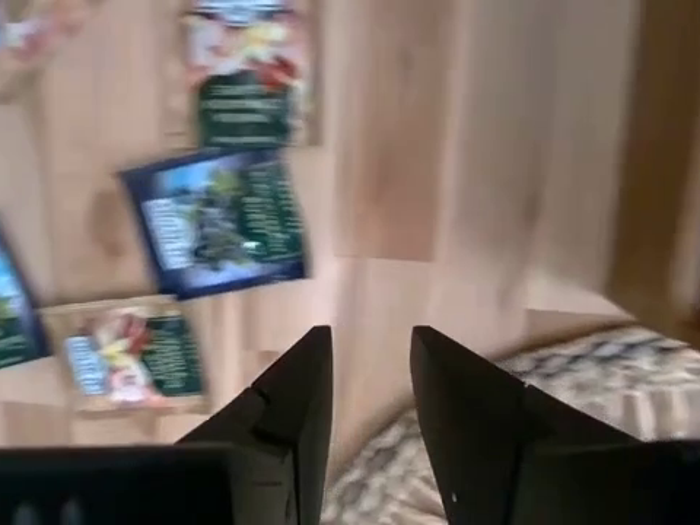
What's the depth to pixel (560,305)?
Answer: From where the picture was taken, pixel (560,305) is about 21.5 cm away.
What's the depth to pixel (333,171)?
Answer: From where the picture was taken, pixel (333,171) is about 20.5 cm away.
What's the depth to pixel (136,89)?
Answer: From where the picture was taken, pixel (136,89) is about 20.1 cm away.
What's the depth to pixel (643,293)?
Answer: From where the picture was taken, pixel (643,293) is about 18.3 cm away.
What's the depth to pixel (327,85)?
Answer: From where the picture was taken, pixel (327,85) is about 19.7 cm away.
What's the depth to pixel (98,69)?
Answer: From where the picture was taken, pixel (98,69) is about 20.0 cm away.
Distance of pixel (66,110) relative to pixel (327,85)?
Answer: The real-world distance between pixel (327,85) and pixel (66,110) is approximately 11.7 cm.
